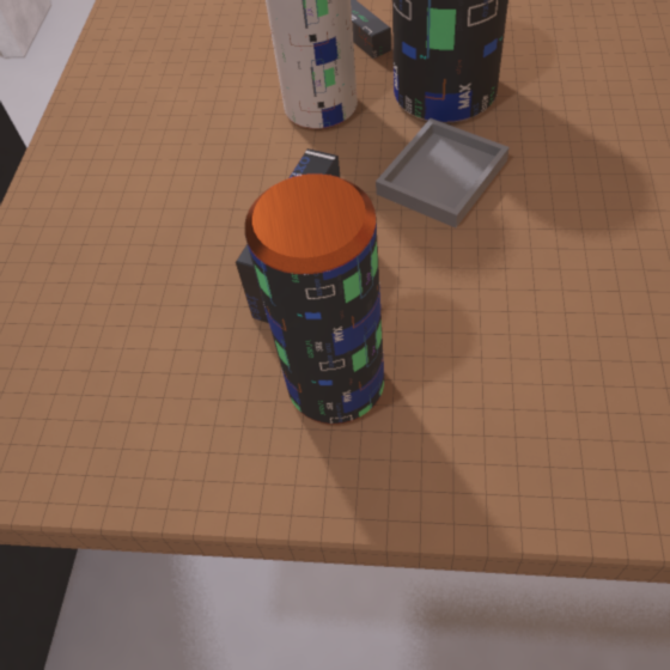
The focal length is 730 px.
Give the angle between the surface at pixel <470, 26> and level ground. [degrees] approx. 90 degrees
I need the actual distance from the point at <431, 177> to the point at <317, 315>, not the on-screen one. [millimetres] approx. 212 millimetres
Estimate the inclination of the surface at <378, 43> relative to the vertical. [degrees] approx. 0 degrees
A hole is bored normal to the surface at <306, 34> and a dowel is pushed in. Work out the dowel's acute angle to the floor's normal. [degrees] approx. 90 degrees
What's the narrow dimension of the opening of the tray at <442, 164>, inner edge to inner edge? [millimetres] approx. 51 millimetres
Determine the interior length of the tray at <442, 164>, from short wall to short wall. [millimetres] approx. 62 millimetres
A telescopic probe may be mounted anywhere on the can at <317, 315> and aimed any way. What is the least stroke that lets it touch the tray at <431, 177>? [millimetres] approx. 106 millimetres
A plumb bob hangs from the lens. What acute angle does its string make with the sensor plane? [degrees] approx. 56 degrees
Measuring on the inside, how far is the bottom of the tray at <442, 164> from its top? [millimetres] approx. 8 millimetres
